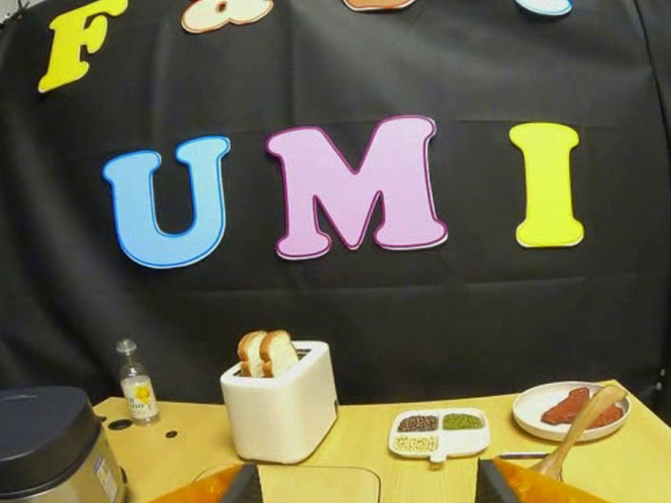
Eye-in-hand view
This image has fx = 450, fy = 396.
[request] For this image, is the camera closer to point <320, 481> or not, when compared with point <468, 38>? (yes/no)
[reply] yes
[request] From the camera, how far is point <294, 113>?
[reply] 0.900 m
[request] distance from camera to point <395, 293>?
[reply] 0.901 m
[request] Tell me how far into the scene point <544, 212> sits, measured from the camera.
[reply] 0.876 m
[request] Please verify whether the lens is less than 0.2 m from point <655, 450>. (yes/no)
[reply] no
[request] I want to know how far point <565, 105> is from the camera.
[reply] 0.865 m
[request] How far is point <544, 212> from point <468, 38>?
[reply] 0.493 m
